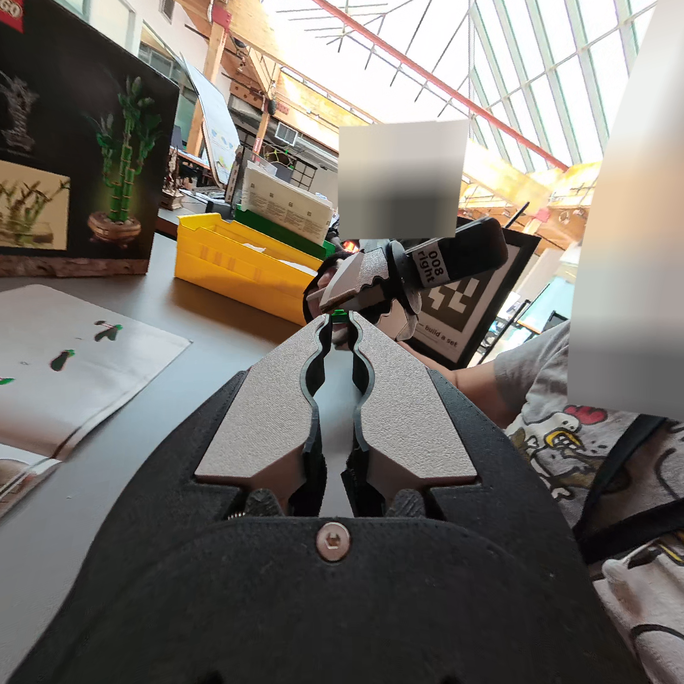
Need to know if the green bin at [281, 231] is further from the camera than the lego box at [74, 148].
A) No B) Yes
B
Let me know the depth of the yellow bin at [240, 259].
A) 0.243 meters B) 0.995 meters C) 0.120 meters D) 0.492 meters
D
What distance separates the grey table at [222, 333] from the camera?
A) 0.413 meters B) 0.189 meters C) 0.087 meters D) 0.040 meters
A
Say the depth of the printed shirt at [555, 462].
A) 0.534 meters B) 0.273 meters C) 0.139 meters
B
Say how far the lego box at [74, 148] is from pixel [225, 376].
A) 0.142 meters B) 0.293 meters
B
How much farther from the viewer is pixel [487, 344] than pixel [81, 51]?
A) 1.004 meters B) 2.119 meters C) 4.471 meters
B
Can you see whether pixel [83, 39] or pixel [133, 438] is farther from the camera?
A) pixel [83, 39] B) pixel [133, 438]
A
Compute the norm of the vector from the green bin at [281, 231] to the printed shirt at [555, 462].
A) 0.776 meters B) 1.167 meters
A
